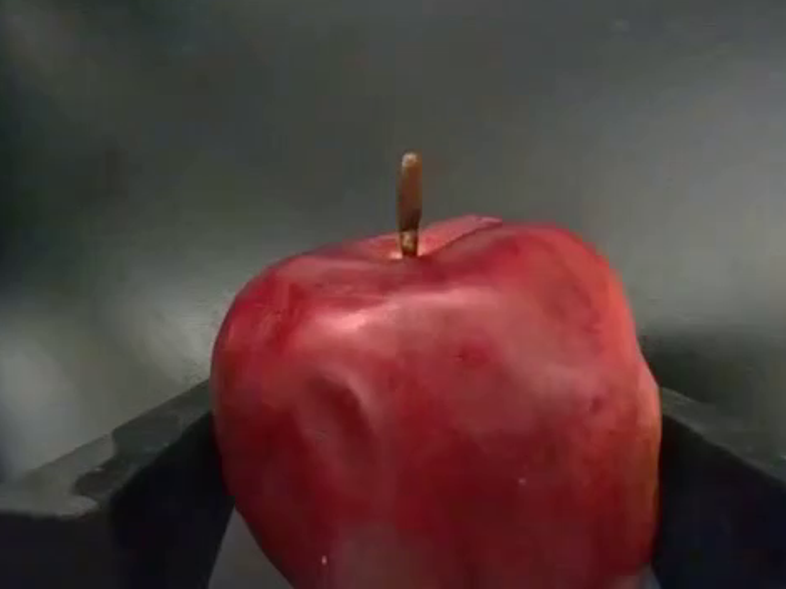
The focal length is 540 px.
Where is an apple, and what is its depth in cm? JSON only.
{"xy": [438, 414], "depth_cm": 6.7}
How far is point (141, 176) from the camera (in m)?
0.144
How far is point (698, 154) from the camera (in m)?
0.116
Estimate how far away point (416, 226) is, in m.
0.091
